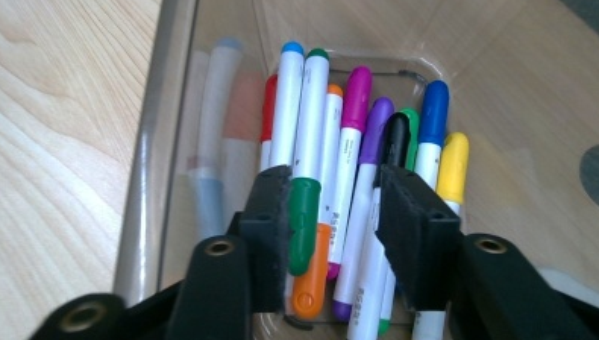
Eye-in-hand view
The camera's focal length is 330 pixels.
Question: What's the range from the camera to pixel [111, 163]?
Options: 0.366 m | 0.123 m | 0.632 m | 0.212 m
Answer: 0.212 m

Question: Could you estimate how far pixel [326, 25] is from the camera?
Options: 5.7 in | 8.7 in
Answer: 8.7 in

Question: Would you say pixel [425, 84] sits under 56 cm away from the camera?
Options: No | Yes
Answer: Yes

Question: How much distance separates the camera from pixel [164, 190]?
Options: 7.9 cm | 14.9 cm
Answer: 7.9 cm

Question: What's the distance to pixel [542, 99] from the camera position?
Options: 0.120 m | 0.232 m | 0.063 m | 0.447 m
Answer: 0.232 m

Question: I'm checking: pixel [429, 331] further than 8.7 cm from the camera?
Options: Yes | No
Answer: Yes

